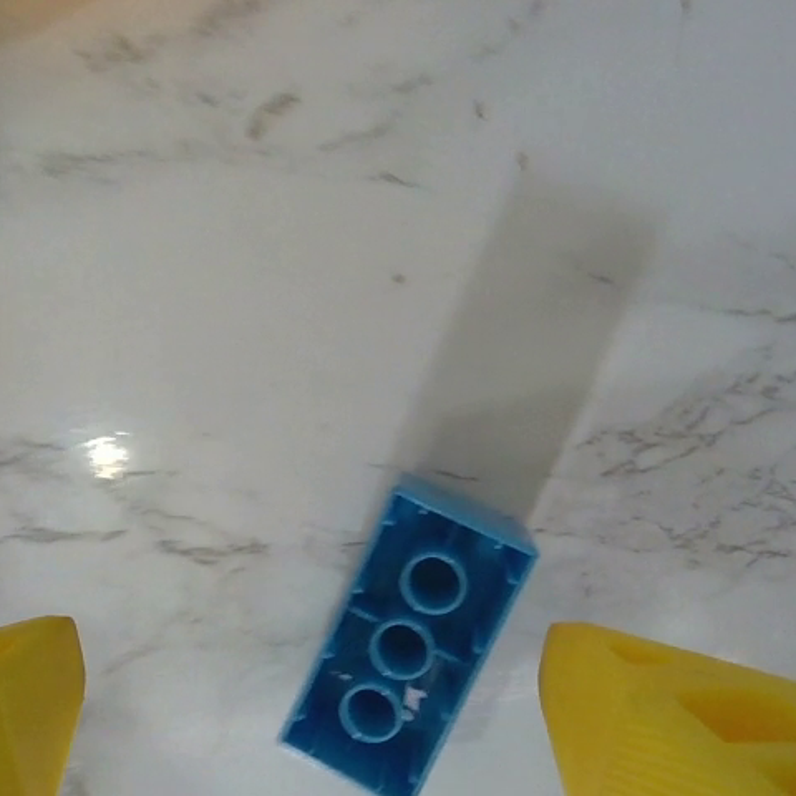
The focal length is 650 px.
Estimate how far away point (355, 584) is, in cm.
13.5
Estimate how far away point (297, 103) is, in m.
0.155
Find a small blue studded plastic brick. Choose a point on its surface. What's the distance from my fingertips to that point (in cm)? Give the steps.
Where the fingertips would meet: pixel (312, 655), depth ≈ 9.3 cm
Small blue studded plastic brick: pixel (446, 567), depth ≈ 14.0 cm
Ahead = object depth − fingertip depth = 14.0 − 9.3 = 4.7 cm
Right of the fingertips ≈ 2.9 cm
Down from the fingertips ≈ -0.1 cm
Distance = √(ahead² + right² + down²) = √(4.7² + 2.9² + (-0.1)²) = 5.5 cm
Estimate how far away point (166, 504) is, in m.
0.170
